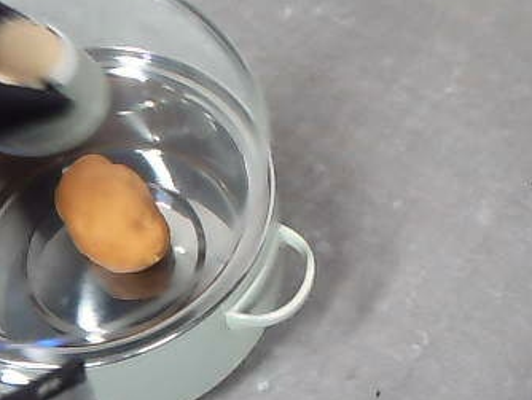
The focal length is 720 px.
Input: Is the potato's pixel x-coordinate less than half the image width?
A: no
B: yes
Output: B
Input: Ignoring the half of the frame that the potato is missing from, which half remains to look at, left or right?
A: left
B: right
Output: A
